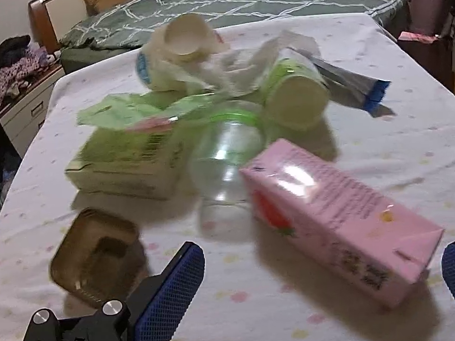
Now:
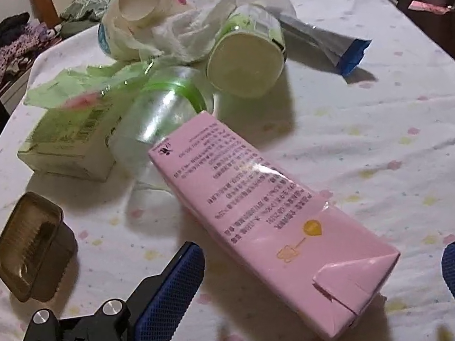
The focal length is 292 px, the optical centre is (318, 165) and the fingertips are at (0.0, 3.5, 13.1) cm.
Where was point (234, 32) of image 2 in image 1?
[292, 75]
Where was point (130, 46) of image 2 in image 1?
[177, 78]
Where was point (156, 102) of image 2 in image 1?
[228, 130]
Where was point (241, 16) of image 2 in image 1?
[291, 60]
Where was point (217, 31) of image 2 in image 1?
[263, 70]
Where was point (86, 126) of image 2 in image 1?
[149, 148]
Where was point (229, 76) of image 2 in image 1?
[285, 112]
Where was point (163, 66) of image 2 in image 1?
[222, 99]
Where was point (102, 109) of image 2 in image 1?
[162, 134]
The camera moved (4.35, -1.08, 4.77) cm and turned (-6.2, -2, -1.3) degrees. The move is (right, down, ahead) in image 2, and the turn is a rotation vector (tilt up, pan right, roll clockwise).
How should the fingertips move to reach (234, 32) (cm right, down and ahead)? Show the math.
Match in image 1: (292, 75)
Lens distortion: too large to triangulate
Depth ~ 17.0 cm
Right of the camera ~ -5.5 cm
Down from the camera ~ -8.7 cm
From the fingertips = (right, down, depth) - fingertips = (-5.5, -8.7, 17.0) - (0.0, 3.5, 13.1) = (-5.5, -12.2, 3.9) cm
If I closed now, would that point be between the fingertips? no
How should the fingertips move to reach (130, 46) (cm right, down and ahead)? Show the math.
Match in image 1: (177, 78)
Lens distortion: too large to triangulate
Depth ~ 22.0 cm
Right of the camera ~ -18.1 cm
Down from the camera ~ -11.5 cm
From the fingertips = (right, down, depth) - fingertips = (-18.1, -11.5, 22.0) - (0.0, 3.5, 13.1) = (-18.1, -15.0, 8.9) cm
If I closed now, would that point be between the fingertips? no
